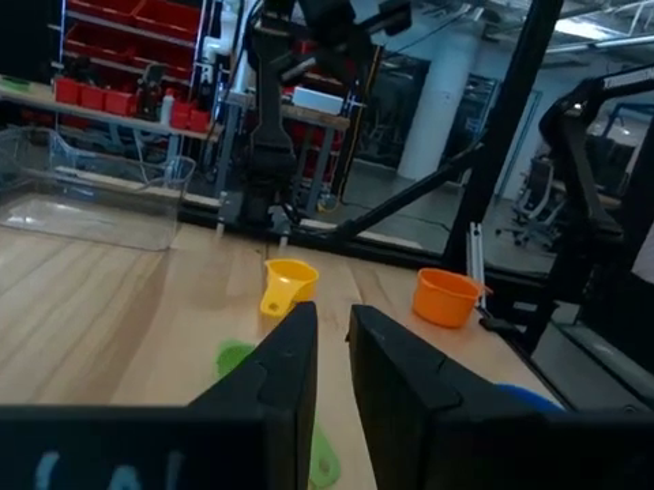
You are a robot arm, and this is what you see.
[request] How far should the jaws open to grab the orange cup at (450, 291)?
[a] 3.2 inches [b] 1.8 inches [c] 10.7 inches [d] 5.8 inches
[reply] [a]
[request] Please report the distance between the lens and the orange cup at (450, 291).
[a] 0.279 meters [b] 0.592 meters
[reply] [b]
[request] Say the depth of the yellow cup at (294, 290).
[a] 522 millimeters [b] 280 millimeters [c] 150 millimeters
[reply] [a]
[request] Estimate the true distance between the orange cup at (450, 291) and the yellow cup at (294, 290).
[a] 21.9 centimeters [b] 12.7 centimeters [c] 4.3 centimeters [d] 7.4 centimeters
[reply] [a]
